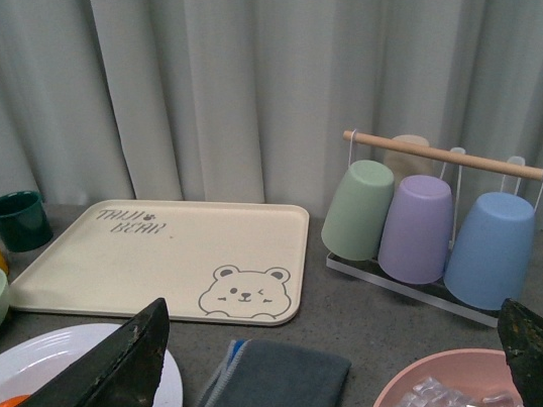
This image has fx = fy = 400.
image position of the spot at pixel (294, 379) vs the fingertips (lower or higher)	Lower
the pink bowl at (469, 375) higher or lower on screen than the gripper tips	Lower
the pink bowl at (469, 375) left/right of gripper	Right
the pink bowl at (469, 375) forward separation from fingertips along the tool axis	0.133 m
